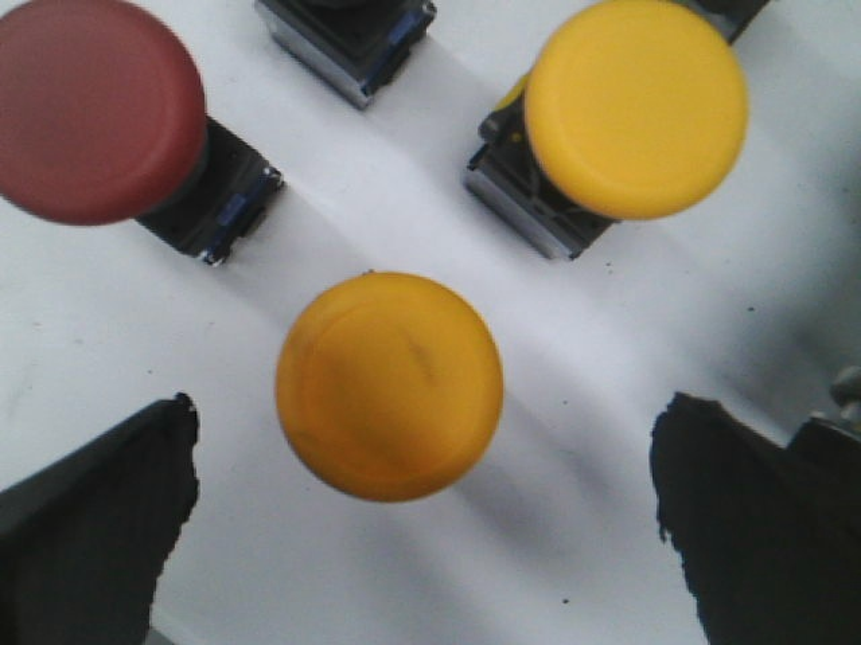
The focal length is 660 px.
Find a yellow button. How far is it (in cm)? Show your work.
Position in the image: (638, 94)
Endpoints: (525, 109), (745, 109)
Size in pixels = 745 - 525 = 220 px
True size ≈ 3.7 cm
Distance from the camera = focal length × true size / size in pixels = 660 × 3.7 / 220 = 11.1 cm
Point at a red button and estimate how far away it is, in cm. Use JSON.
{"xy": [102, 110], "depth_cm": 10.5}
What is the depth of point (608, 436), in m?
0.184
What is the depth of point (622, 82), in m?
0.111
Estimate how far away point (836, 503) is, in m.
0.071
